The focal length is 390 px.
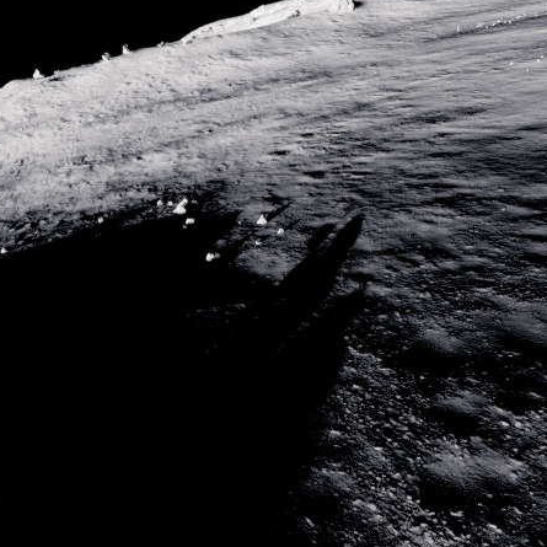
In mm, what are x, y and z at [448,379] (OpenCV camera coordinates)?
(2500, 1504, 5436)

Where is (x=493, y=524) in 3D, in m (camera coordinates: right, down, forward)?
(2.16, 2.45, 3.69)

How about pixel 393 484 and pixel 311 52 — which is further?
pixel 311 52

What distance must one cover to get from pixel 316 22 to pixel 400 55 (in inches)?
1286

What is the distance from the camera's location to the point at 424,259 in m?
8.60

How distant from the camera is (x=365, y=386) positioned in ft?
18.5

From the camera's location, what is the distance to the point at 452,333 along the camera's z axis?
6.27 m

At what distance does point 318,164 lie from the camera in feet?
57.9

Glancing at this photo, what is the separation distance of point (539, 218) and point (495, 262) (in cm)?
251

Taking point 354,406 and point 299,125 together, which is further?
point 299,125

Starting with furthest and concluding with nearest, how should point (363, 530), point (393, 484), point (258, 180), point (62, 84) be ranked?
point (62, 84) → point (258, 180) → point (393, 484) → point (363, 530)

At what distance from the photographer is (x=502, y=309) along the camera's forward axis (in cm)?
656

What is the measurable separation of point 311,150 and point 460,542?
18.9 meters

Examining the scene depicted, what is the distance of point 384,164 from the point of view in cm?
1551

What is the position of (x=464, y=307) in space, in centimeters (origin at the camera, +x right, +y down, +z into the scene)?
(342, 61, 681)

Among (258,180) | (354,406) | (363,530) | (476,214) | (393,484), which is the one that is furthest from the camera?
(258,180)

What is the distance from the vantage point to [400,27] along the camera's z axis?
54477 millimetres

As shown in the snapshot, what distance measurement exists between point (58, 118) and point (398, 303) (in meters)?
58.0

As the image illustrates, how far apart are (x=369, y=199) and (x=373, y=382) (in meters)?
8.07

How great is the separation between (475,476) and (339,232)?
24.3ft

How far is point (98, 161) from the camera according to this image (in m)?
32.5

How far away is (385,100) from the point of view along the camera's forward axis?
84.1 feet

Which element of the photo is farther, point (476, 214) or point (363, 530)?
point (476, 214)
